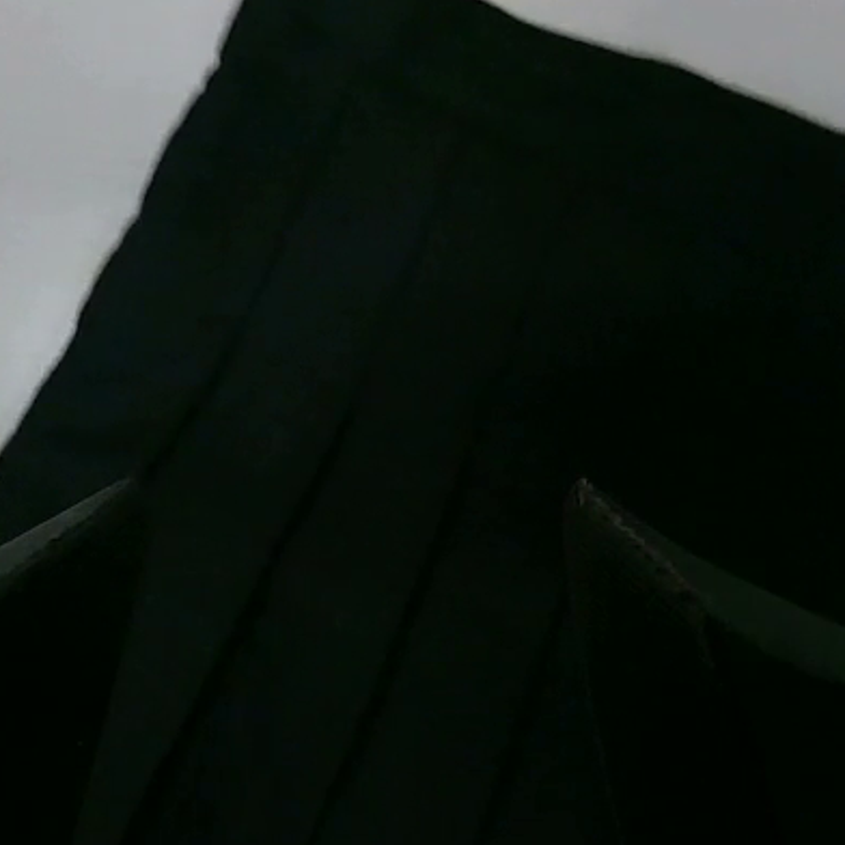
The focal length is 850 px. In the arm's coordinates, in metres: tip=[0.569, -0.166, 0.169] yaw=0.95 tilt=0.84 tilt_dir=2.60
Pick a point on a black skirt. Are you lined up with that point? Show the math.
Black skirt: pixel (455, 261)
Going straight down, the gripper lands at: (409, 425)
Gap right in the image ~ 0.016 m
Gap up in the image ~ 0.055 m
Image right, in the arm's axes = (cos(yaw), sin(yaw)) = (cos(0.95), sin(0.95)) = (0.582, 0.813)
Image up, in the arm's axes = (-sin(yaw), cos(yaw)) = (-0.813, 0.582)
Move = gap right * image right + gap up * image up = 0.016 * (0.582, 0.813) + 0.055 * (-0.813, 0.582) = (-0.035, 0.045) m
New position = tip + move = (0.569, -0.166) + (-0.035, 0.045) = (0.534, -0.121) m
Distance to move = sqrt((-0.035)**2 + 0.045**2) = 0.057 m
Lined up (within 0.02 m)? 0.057 >= 0.02, so no
